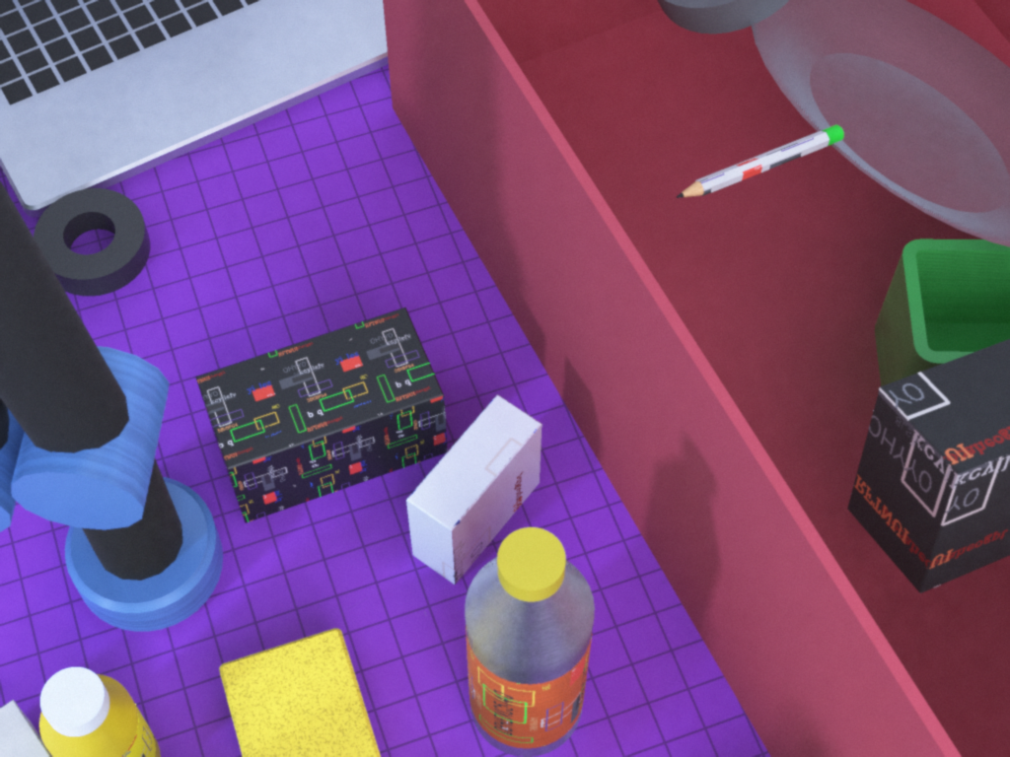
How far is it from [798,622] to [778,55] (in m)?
0.357

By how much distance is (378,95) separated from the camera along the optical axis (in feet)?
3.611

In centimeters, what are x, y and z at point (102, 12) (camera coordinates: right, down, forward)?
(-27.1, -24.6, 111.9)

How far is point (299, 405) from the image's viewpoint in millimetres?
905

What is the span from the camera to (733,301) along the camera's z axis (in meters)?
1.018

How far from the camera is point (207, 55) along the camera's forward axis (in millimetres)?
1102

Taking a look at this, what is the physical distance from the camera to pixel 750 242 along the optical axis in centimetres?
103.9

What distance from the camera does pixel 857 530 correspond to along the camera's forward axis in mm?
942

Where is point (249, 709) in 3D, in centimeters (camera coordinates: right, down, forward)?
(-13.2, 17.0, 85.6)

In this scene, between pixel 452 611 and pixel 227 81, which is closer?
pixel 452 611

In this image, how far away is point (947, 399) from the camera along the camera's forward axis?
0.807 meters

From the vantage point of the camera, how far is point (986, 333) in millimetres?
1003

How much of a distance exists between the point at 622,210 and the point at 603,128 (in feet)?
0.216

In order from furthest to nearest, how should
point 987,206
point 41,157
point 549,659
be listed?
1. point 41,157
2. point 987,206
3. point 549,659

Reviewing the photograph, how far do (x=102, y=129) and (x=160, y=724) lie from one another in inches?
15.66

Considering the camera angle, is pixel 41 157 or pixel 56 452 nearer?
pixel 56 452

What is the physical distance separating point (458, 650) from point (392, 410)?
0.446ft
